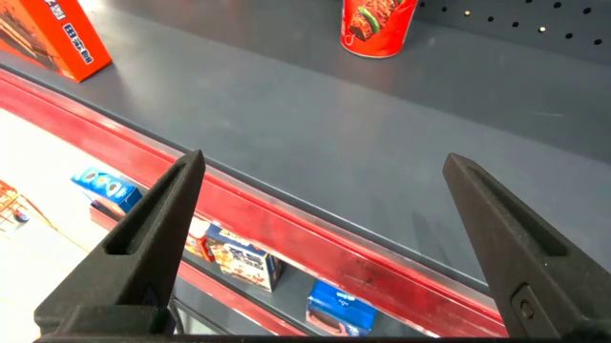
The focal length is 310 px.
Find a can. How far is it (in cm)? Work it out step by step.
Location: (376, 19)
Endpoints: (341, 29), (407, 29)
Span in pixels = 407 − 341 = 66 px
Physical span ≈ 6.7 cm
Depth = focal length × physical span ÷ span in pixels = 310 × 6.7 ÷ 66 = 31.5 cm
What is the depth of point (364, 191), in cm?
23.6
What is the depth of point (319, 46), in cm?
34.0
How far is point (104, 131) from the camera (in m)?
0.282
